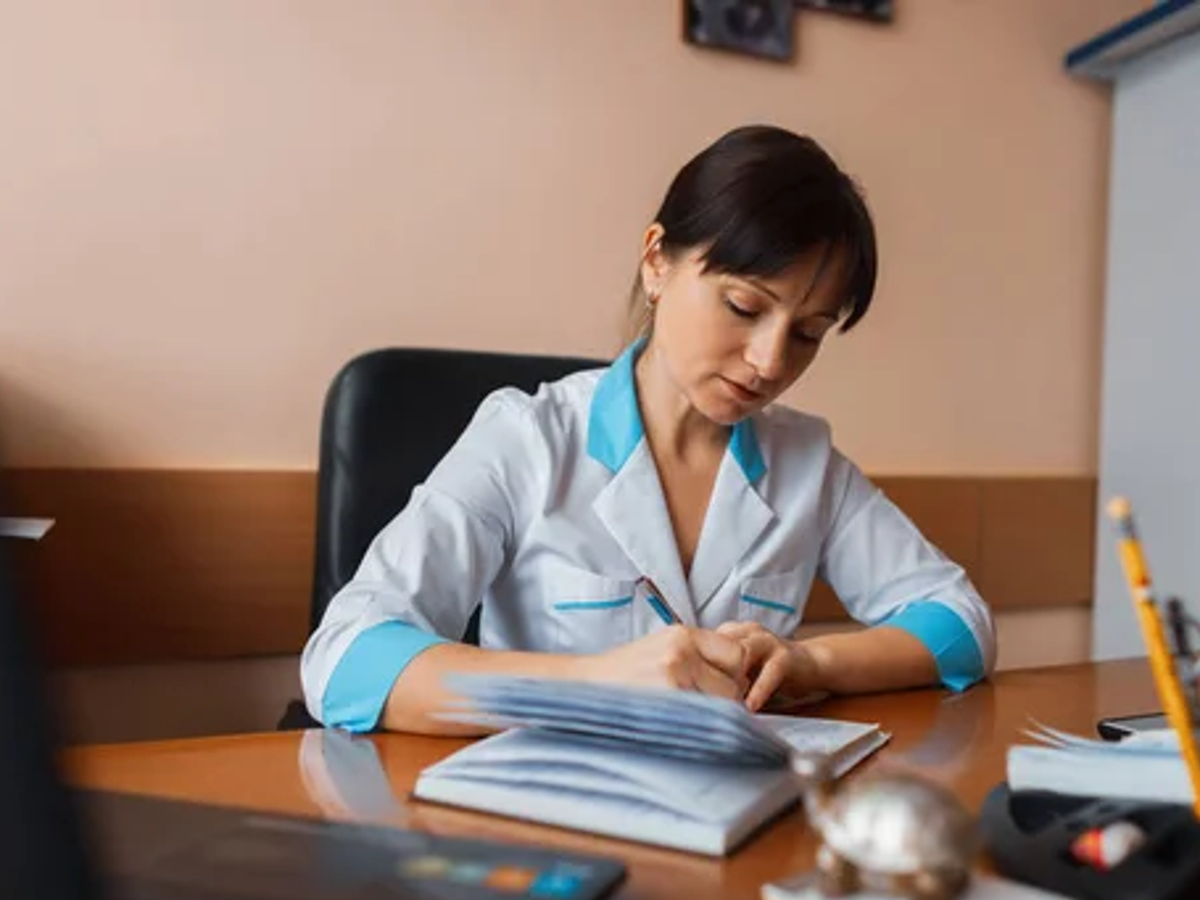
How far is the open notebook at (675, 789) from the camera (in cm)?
60.5
